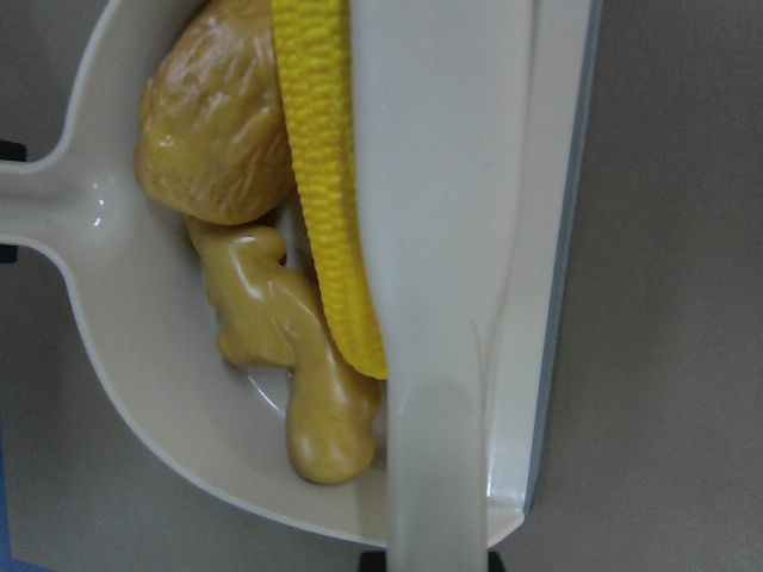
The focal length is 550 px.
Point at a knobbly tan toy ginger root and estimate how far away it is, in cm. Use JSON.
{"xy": [292, 346], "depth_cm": 20.2}
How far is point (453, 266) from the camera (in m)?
0.13
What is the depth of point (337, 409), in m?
0.20
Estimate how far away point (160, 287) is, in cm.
22.3
